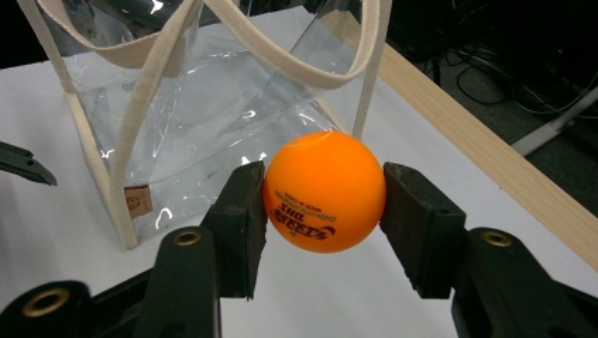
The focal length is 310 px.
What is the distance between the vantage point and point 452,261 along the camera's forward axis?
0.232 ft

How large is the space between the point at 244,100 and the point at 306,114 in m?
0.08

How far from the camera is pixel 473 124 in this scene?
425mm

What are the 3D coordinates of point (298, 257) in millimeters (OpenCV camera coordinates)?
(0, 77, 267)

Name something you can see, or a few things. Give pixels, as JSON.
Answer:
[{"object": "clear plastic tote bag", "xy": [212, 106]}]

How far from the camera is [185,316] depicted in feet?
0.16

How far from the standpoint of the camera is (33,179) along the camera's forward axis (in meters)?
0.19

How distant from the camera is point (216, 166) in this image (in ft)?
1.01

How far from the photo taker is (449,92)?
142.3cm

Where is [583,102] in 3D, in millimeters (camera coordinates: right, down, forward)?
(1127, -263, 1206)

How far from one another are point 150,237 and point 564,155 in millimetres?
1627

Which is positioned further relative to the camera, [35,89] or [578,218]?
[578,218]

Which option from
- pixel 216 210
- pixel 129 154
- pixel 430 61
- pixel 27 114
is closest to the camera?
pixel 216 210

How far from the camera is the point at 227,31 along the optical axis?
43.6 cm

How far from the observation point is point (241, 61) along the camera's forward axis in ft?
1.33

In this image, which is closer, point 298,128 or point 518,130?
point 298,128

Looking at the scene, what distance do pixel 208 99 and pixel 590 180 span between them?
5.081 feet

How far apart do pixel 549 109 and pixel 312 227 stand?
177.5 centimetres
